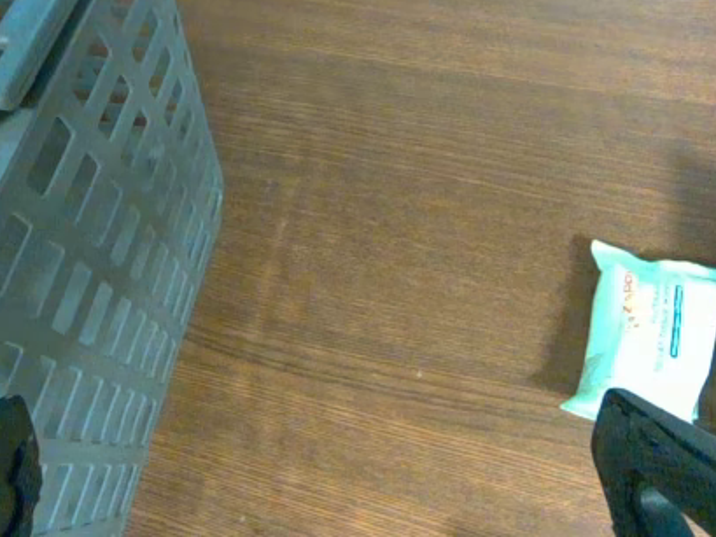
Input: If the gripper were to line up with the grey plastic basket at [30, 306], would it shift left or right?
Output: left
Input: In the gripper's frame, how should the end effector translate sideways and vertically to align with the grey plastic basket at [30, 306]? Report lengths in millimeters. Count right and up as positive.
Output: [-98, -38]
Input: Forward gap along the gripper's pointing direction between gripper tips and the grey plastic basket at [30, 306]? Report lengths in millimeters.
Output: 90
